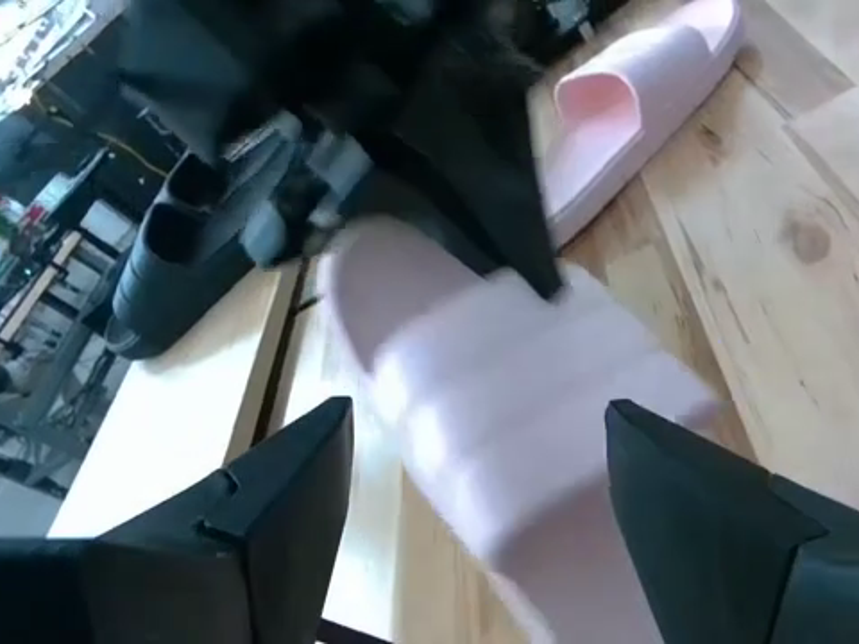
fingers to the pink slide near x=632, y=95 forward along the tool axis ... 36.1 cm
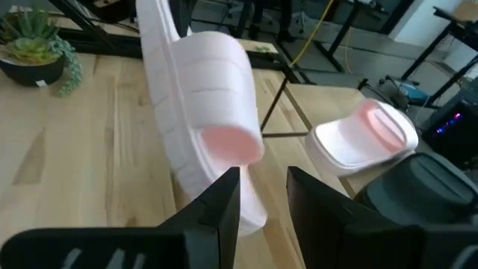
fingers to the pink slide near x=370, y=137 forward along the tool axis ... 24.5 cm
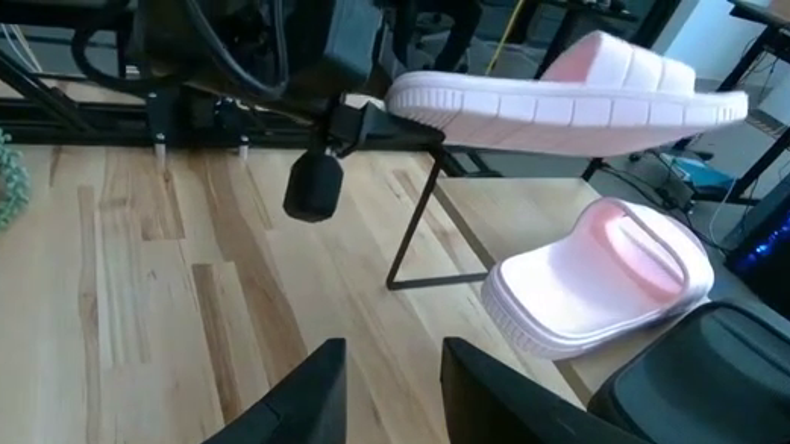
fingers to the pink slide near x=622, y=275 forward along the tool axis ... 25.0 cm
